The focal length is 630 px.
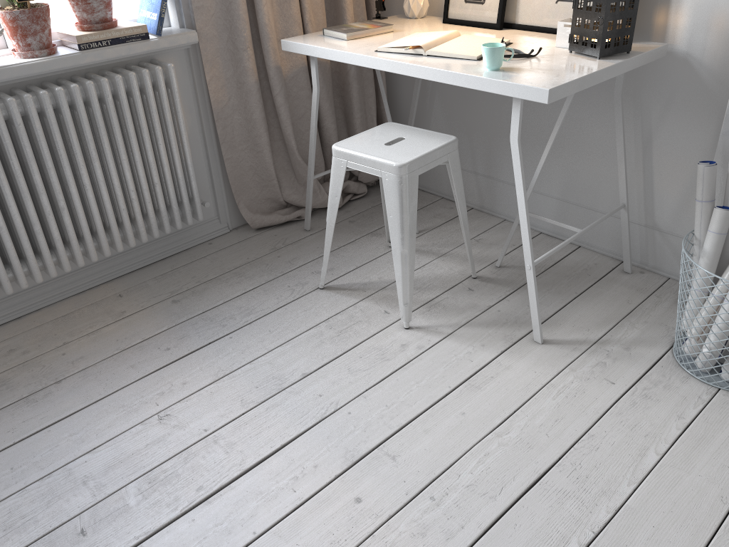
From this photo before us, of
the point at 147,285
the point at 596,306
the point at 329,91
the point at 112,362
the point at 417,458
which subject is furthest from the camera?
the point at 329,91

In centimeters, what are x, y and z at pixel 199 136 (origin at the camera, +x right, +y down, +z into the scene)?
(-64, -53, 247)

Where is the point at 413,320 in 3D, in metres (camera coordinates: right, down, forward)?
(0.16, 0.16, 2.07)

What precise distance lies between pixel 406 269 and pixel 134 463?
0.94m

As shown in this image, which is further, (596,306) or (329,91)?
(329,91)

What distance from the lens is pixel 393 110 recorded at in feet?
9.60

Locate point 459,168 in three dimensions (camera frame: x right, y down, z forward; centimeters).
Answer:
(31, -33, 204)

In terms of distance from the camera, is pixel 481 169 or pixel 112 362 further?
pixel 481 169

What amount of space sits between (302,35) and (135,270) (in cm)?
109

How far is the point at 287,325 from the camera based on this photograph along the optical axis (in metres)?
2.08

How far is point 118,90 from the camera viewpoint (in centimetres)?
207

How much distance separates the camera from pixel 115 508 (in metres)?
1.48

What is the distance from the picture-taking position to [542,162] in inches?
79.3

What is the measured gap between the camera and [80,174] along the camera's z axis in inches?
81.9

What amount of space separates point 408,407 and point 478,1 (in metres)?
1.45

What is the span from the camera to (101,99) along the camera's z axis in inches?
81.6

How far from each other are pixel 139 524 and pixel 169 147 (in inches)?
53.4

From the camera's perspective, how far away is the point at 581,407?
5.54ft

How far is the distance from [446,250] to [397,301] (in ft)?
1.33

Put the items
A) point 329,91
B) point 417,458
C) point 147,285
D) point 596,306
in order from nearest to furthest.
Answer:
point 417,458, point 596,306, point 147,285, point 329,91

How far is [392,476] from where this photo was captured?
1.52 m

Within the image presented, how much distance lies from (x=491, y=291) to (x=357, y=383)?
0.65 metres

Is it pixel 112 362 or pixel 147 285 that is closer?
pixel 112 362
